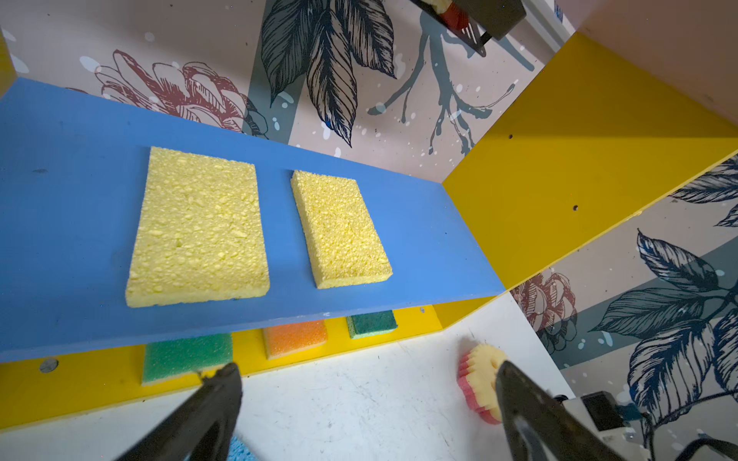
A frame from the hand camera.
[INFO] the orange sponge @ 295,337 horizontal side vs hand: left
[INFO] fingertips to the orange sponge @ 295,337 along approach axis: 15 cm
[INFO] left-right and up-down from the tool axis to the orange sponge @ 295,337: 8 cm to the left, 15 cm down
